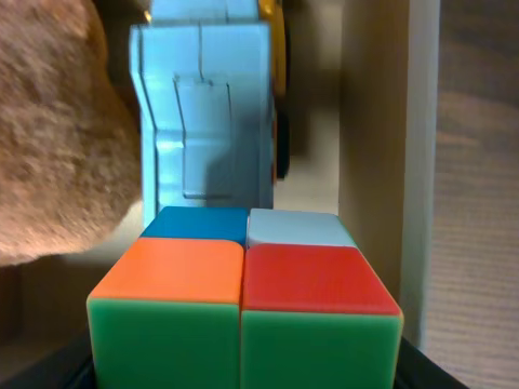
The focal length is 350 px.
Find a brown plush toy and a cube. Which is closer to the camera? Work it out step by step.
Brown plush toy: at (18, 141), depth: about 10.7 cm
Cube: at (162, 300), depth: about 5.6 cm
Compare the depths: 5.6 < 10.7
Closer: cube
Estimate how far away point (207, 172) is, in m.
0.121
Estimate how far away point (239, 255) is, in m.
0.070
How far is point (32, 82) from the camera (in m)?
0.109
